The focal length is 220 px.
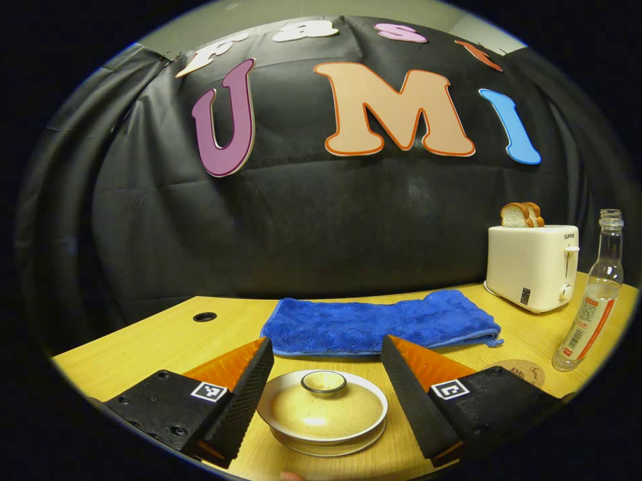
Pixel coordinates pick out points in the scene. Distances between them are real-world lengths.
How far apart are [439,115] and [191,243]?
700 millimetres

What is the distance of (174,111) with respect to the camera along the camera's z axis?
0.45 m

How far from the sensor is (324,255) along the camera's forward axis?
1.482 feet

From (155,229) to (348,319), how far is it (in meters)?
0.56

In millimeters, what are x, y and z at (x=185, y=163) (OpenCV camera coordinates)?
(-370, -241, 464)

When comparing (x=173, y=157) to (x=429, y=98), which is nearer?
(x=429, y=98)

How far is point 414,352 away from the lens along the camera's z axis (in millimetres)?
109

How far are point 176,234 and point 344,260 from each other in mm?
444

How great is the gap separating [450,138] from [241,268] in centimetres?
59.0

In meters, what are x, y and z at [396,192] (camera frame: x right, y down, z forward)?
(0.151, -0.110, 0.403)

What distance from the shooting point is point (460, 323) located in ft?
0.70

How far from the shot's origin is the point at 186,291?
0.51 metres

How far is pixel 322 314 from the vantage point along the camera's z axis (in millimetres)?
320

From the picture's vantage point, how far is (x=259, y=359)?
0.11 metres

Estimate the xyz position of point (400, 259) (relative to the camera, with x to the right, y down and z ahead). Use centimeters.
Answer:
(17.0, 4.6, 43.1)

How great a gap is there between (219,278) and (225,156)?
0.34m

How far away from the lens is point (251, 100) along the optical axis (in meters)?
0.31

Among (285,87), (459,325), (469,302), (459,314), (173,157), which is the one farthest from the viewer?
(173,157)

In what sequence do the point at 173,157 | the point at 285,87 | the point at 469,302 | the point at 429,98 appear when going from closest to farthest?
the point at 469,302 < the point at 429,98 < the point at 285,87 < the point at 173,157

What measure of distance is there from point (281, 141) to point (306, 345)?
1.426 feet

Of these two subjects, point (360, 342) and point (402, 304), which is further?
point (402, 304)

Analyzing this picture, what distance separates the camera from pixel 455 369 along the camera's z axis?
0.08m

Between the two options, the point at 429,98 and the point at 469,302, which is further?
the point at 429,98
